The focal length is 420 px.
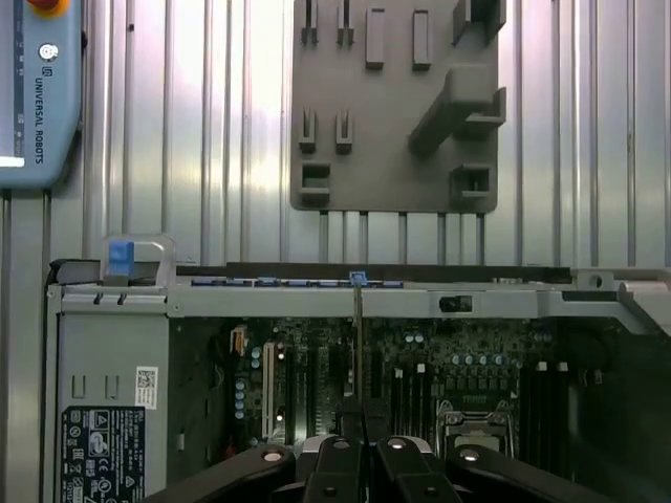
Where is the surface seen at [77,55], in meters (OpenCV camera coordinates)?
(-0.242, -0.191, 0.387)

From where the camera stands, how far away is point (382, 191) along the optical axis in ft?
1.361

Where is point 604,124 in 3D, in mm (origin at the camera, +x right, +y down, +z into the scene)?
(282, -139, 427)

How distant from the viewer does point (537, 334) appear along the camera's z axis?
0.395m

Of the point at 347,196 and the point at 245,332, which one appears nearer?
the point at 245,332

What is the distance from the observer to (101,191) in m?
0.414

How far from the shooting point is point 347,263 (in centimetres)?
41.8

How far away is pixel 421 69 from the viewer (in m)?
0.414

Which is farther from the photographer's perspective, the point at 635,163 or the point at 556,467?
the point at 635,163

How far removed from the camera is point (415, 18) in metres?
0.409

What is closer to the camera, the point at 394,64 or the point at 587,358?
the point at 587,358

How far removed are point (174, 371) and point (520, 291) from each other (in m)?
0.220

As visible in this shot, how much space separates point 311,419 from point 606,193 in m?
0.376

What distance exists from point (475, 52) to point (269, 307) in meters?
0.345

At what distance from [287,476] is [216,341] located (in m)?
0.251

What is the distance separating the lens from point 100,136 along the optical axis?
1.364 feet

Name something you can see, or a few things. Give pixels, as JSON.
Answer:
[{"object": "ram", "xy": [356, 335]}]

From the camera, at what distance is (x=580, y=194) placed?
0.425m
